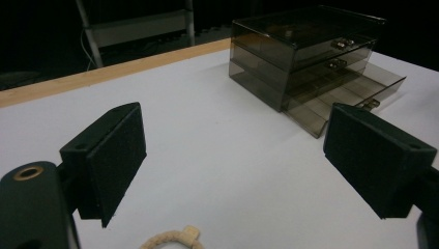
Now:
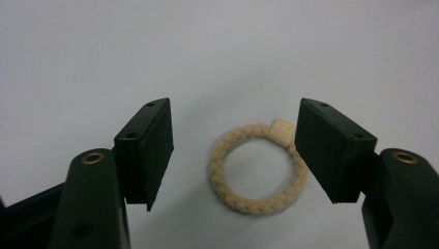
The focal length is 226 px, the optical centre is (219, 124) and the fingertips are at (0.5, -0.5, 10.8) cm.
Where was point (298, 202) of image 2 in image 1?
out of view
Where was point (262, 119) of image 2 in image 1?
[175, 227]
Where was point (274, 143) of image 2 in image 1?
[183, 244]
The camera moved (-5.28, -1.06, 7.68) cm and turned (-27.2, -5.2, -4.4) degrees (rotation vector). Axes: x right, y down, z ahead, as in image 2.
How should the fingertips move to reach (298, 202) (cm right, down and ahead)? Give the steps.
Match in image 1: out of view, so can't triangulate
Depth ≈ 13.5 cm
Right of the camera = (x - centre x) · depth / focal length = (298 - 219) · 13.5 / 226 = 4.7 cm
Down from the camera = (y - centre y) · depth / focal length = (202 - 124) · 13.5 / 226 = 4.7 cm
From the fingertips = (right, down, depth) - fingertips = (4.7, 4.7, 13.5) - (0.5, -0.5, 10.8) = (4.2, 5.2, 2.7) cm
Between the fingers? no
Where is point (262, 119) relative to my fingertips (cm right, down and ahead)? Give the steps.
Match in image 1: (175, 227)
Lens distortion: small
With the camera's turn undone = (175, 227) rotated by (27.2, 5.2, 4.4) degrees = (196, 110)
Disparity in x = 196 - 262 = -66 px
Pixels from centre = 196 - 219 = -23 px
Depth = (focal length · move right - pixels from centre · move ahead) / disparity = (226 · (-5.28) - (-23) · 7.68) / (-66) = (-1193.28 - (-176.64)) / (-66) = -1016.64 / (-66) = 15.4 cm
Right of the camera = (x - centre x) · depth / focal length = (262 - 219) · 15.4 / 226 = 2.9 cm
Down from the camera = (y - centre y) · depth / focal length = (119 - 124) · 15.4 / 226 = -0.3 cm
From the fingertips = (right, down, depth) - fingertips = (2.9, -0.3, 15.4) - (0.5, -0.5, 10.8) = (2.4, 0.2, 4.6) cm
Between the fingers? no
